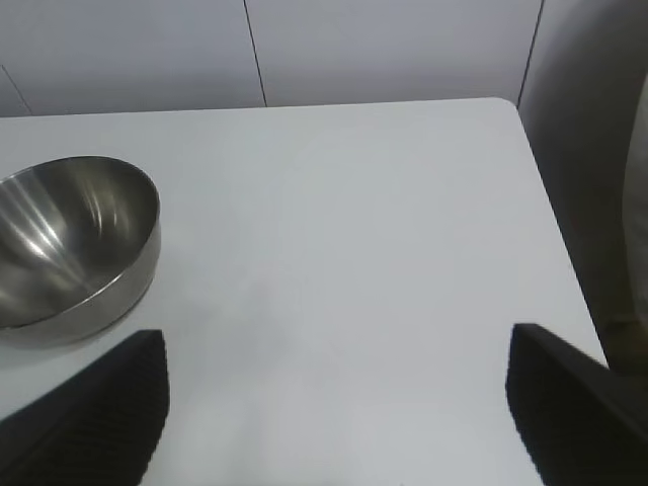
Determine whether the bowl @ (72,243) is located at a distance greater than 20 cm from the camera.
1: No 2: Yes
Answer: 2
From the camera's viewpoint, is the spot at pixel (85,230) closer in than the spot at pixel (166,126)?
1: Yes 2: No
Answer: 1
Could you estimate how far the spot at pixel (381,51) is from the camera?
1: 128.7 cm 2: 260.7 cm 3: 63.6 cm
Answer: 3
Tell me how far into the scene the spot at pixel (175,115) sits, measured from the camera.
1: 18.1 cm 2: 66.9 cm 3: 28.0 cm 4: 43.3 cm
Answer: 2
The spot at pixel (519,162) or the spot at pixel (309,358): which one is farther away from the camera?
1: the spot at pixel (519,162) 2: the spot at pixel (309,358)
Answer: 1
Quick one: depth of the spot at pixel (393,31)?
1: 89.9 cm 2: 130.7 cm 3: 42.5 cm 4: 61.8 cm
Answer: 4
